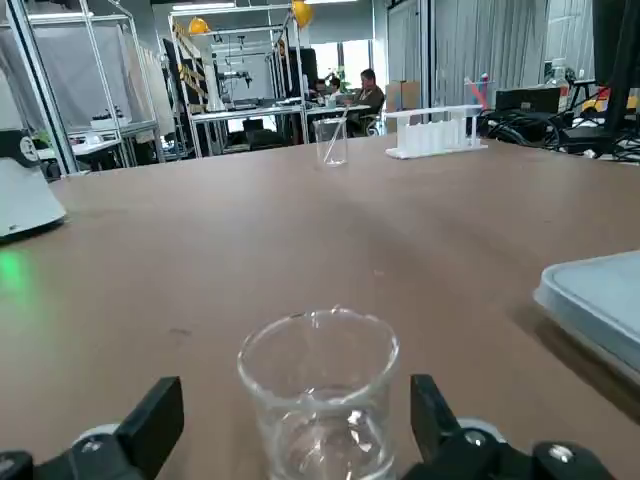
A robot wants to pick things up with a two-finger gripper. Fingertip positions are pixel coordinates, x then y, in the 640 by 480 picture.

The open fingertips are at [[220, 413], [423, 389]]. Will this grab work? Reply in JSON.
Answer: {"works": true}

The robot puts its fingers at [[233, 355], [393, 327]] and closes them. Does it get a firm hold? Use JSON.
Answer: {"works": false, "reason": "misses"}

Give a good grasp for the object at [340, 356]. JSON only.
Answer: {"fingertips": [[218, 419], [425, 391]]}

